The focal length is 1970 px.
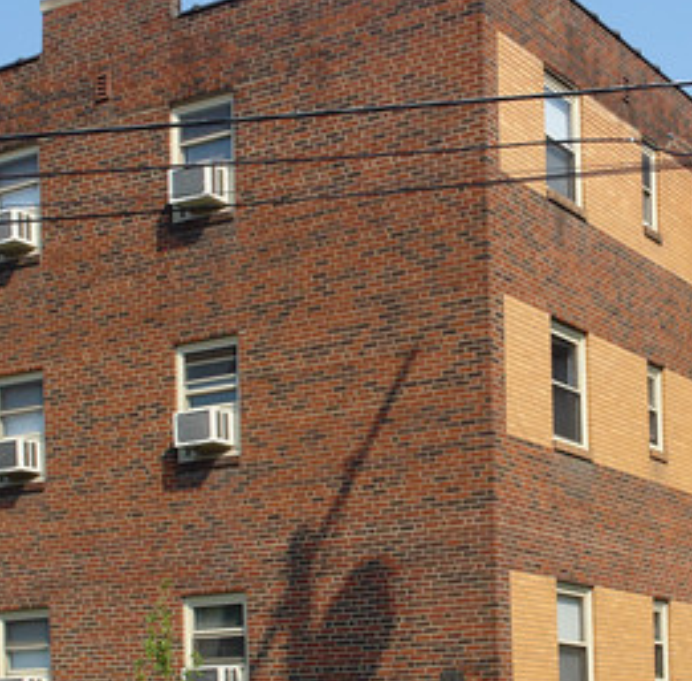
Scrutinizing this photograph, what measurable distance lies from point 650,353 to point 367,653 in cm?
670

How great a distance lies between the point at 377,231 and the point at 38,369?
18.7 feet

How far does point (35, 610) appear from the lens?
1029 inches

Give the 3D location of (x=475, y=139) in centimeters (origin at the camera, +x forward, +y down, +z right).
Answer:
(2302, -234, 151)

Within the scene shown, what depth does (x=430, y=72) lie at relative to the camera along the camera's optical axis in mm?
23445

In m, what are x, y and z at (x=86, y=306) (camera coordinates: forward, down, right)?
(26.10, -0.46, -3.44)

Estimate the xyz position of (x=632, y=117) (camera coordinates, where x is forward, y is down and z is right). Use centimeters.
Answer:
(2722, -306, 394)

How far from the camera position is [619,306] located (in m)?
26.1

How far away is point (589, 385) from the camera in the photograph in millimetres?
25006

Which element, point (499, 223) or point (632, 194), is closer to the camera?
point (499, 223)

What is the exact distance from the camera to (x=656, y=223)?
27.7 meters

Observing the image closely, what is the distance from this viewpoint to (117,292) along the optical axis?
25828mm

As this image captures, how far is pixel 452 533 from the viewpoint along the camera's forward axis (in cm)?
2237

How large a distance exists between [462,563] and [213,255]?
17.8ft

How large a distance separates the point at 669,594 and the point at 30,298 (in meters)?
9.58

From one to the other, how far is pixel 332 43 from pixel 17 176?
5541 mm

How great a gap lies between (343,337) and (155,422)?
3.07 m

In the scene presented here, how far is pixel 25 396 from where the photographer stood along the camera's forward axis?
26921 millimetres

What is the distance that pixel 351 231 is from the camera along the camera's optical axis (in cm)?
2378
